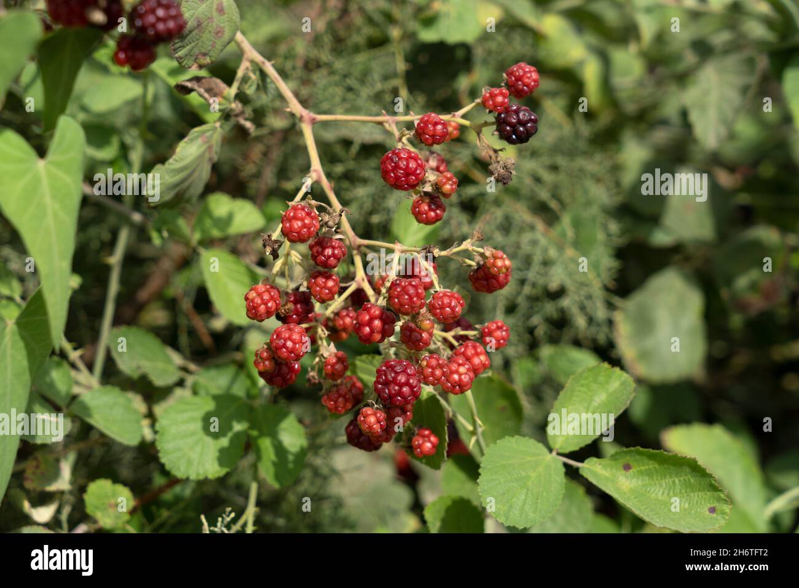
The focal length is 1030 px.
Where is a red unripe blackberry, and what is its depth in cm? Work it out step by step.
Pixel: (397, 382)
Edge pixels: (386, 360), (406, 403)
Apparent span = sqrt((406 - 386)^2 + (403 - 360)^2) = 47 px
Real span ≈ 1.3 cm
Distance from the camera = focal length * real span / apparent span = 1030 * 1.3 / 47 = 28.5 cm
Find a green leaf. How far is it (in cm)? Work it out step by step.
Pixel: (662, 489)
Edge pixels: (585, 462), (729, 513)
Apparent span = sqrt((729 - 585)^2 + (513 - 462)^2) = 153 px
Real span ≈ 4.9 cm
Distance from the camera = focal length * real span / apparent span = 1030 * 4.9 / 153 = 33.0 cm
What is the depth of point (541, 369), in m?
0.462
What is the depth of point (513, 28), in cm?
48.1
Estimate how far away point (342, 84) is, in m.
0.443
